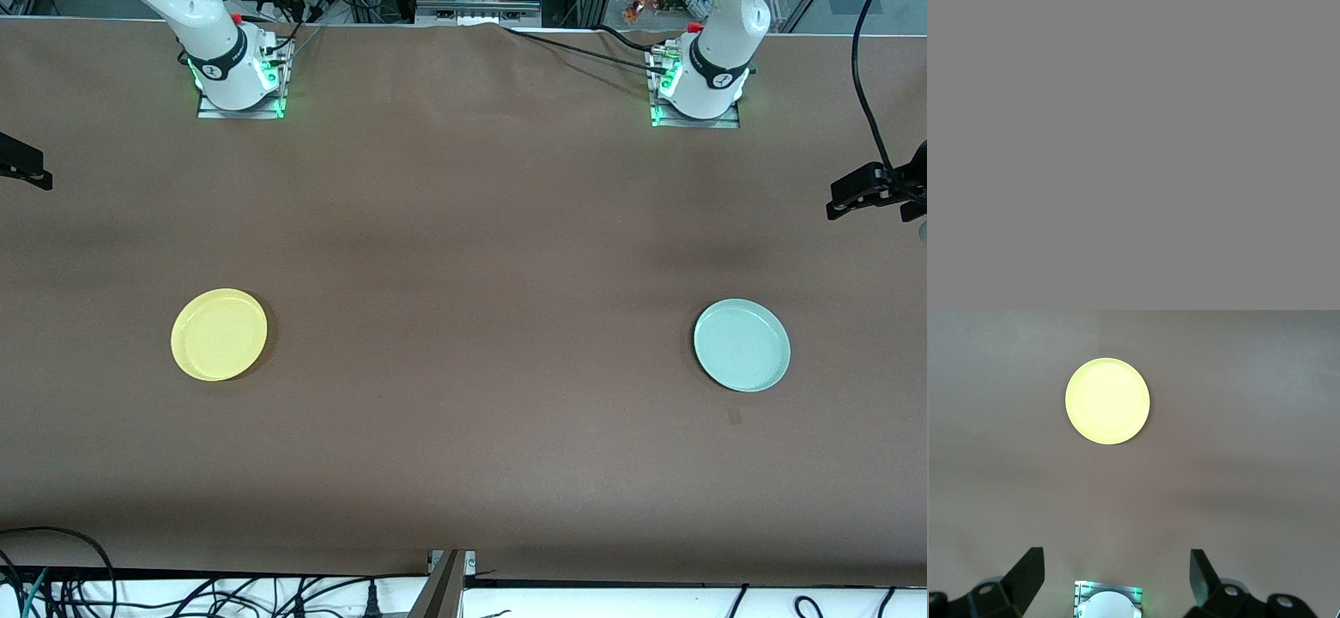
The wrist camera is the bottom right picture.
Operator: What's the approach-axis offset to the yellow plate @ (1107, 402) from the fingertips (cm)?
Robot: 41.5 cm.
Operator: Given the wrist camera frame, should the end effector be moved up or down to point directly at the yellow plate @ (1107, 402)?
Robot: Up.
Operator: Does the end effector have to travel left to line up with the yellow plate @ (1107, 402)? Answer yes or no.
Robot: Yes.
